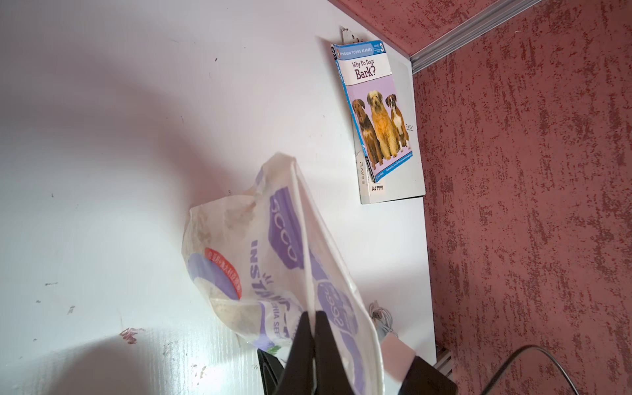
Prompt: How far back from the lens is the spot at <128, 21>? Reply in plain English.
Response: The camera depth at the spot at <128, 21> is 225 mm.

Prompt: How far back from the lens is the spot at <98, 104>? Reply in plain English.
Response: The camera depth at the spot at <98, 104> is 206 mm.

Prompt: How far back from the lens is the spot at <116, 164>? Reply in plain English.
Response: The camera depth at the spot at <116, 164> is 209 mm.

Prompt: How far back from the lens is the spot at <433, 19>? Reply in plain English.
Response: The camera depth at the spot at <433, 19> is 517 mm.

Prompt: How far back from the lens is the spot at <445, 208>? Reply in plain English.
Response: The camera depth at the spot at <445, 208> is 582 mm.

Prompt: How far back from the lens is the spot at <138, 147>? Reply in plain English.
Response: The camera depth at the spot at <138, 147> is 221 mm.

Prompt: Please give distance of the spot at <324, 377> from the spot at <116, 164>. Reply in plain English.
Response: In the real scene, the spot at <324, 377> and the spot at <116, 164> are separated by 252 mm, point to point.

